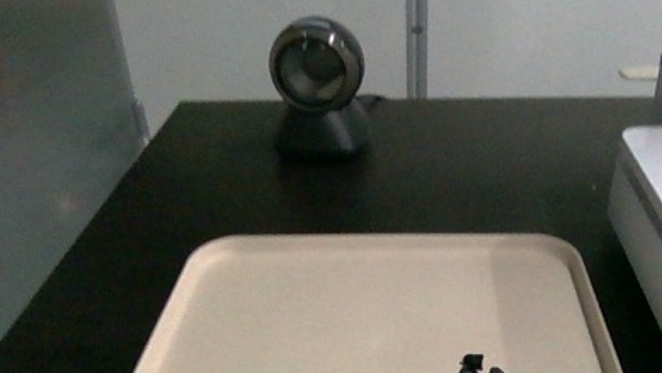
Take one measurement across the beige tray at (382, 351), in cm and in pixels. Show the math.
Actual span: about 30.1 cm
Opposite edges: (145, 351), (613, 351)
Span in pixels = 613 - 145 = 468 px
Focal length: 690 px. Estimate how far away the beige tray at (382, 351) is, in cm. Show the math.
Distance = focal length * actual span / span in pixels = 690 * 30.1 / 468 = 44.4 cm
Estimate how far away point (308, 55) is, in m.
0.650
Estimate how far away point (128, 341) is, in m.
0.471
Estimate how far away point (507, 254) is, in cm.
54.6
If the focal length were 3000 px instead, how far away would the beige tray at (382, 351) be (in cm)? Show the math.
Distance = focal length * actual span / span in pixels = 3000 * 30.1 / 468 = 192.9 cm
